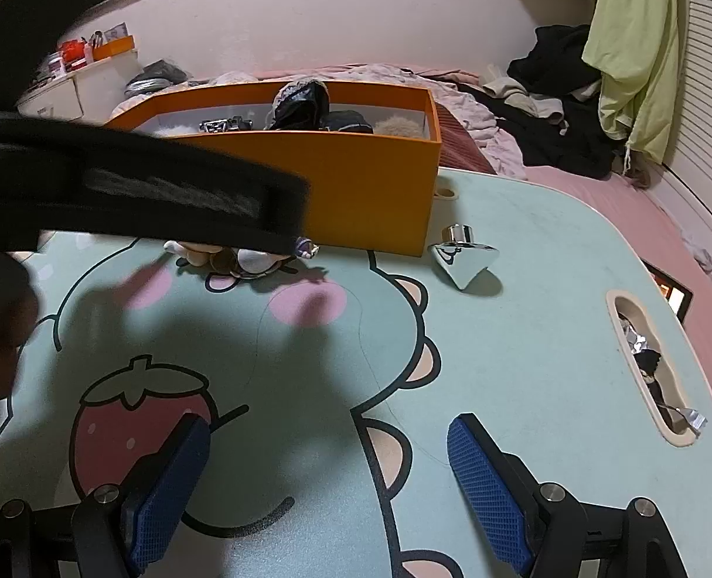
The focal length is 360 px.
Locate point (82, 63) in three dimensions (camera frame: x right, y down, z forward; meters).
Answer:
(-0.970, -0.883, 0.854)

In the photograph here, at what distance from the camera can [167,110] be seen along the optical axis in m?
0.259

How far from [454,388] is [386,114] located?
197 mm

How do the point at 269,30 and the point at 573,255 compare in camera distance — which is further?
the point at 269,30

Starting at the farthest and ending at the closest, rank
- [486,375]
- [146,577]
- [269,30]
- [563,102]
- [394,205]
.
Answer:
[269,30], [563,102], [394,205], [486,375], [146,577]

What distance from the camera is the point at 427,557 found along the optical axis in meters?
0.087

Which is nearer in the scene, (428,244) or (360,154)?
(360,154)

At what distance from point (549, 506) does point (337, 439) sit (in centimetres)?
7.5

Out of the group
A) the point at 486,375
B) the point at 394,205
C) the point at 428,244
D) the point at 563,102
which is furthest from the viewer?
the point at 563,102

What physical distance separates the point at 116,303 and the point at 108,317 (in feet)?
0.033

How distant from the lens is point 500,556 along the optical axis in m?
0.064

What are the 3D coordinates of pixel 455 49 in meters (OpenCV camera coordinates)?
(0.375, -0.880, 1.079)

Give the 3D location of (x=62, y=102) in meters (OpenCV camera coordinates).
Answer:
(-1.019, -0.720, 0.853)

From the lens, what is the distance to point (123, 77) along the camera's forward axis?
1039 mm

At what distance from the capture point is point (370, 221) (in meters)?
0.181

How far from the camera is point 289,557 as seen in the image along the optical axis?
0.085 metres

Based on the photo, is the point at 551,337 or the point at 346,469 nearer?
the point at 346,469

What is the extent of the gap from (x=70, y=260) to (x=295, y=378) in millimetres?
188

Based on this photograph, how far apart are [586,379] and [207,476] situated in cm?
16.1

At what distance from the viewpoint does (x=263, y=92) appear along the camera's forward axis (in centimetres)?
24.8

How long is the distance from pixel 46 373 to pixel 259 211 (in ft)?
0.473

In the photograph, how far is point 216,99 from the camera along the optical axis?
253 mm

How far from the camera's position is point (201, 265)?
18.1 cm
